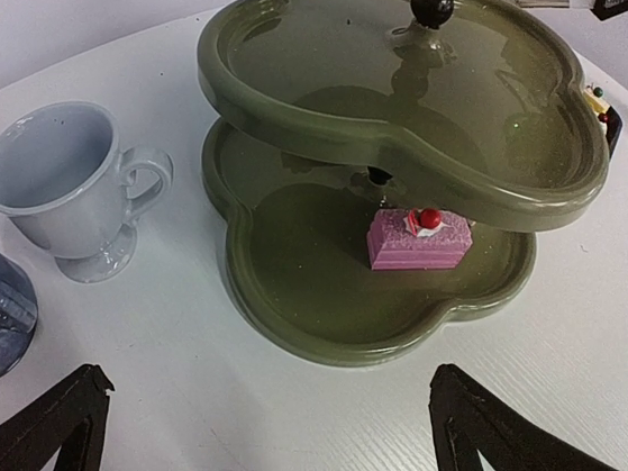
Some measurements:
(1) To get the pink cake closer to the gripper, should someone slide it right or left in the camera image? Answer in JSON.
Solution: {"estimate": "left"}
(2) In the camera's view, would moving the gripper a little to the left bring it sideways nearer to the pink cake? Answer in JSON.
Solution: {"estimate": "no"}
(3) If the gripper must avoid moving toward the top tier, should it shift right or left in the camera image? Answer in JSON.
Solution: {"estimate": "left"}
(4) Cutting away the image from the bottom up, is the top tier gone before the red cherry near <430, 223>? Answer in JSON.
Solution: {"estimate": "no"}
